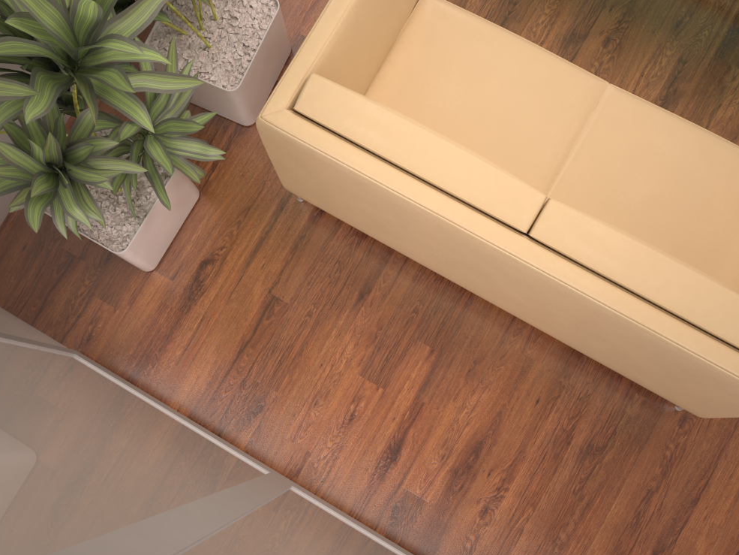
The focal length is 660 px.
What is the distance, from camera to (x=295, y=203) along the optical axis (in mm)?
2851

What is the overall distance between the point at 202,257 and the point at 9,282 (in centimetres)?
84

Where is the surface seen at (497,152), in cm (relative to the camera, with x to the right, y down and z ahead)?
(46, -44, 242)

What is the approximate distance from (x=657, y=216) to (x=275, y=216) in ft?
4.86

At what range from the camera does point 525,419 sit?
8.57ft

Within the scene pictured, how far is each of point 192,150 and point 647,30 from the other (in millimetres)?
1990

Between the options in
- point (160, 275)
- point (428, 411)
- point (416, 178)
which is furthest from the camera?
point (160, 275)

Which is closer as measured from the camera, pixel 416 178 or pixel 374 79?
pixel 416 178

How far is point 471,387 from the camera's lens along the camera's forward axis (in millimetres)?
2649

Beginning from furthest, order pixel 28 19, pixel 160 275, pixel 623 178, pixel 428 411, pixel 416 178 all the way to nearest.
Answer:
1. pixel 160 275
2. pixel 428 411
3. pixel 623 178
4. pixel 416 178
5. pixel 28 19

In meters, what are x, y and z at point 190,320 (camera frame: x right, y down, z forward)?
(-0.75, 0.18, 2.76)

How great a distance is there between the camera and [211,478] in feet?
6.21

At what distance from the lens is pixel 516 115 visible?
2441 millimetres

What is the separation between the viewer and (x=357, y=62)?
7.69 ft

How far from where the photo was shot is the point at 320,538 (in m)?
1.92

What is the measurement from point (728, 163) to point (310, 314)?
1.63m

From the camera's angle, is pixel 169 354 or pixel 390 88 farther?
pixel 169 354

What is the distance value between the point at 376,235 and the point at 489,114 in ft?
1.94

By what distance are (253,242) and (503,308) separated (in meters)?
1.08

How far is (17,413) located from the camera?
1464mm

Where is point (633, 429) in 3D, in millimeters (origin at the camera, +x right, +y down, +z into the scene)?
(1045, 599, 2587)

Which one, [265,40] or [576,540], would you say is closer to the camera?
[576,540]

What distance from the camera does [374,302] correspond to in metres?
2.74
